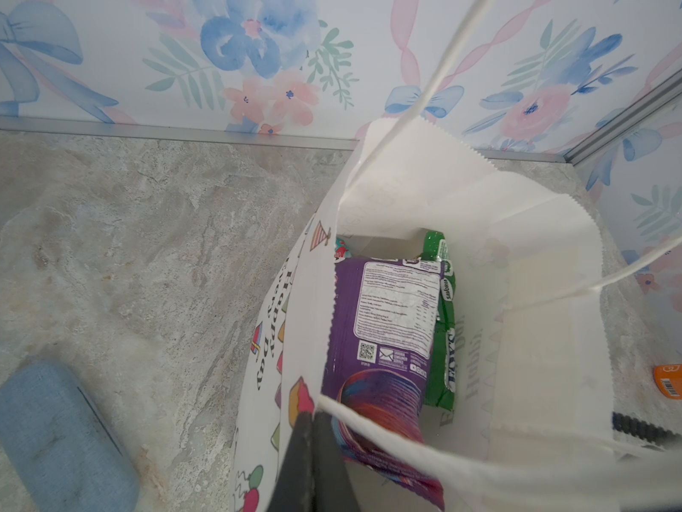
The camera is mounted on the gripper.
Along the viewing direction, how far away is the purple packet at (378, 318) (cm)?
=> The purple packet at (378, 318) lies at roughly 20.3 cm from the camera.
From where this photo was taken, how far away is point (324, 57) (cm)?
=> The distance between the camera and point (324, 57) comes out to 40.5 cm.
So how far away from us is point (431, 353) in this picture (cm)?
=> The estimated depth of point (431, 353) from the camera is 20.3 cm.
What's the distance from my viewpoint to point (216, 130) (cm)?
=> Looking through the camera, point (216, 130) is about 43.4 cm away.
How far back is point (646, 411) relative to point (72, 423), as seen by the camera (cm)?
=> Point (646, 411) is farther from the camera than point (72, 423) by 28.4 cm.
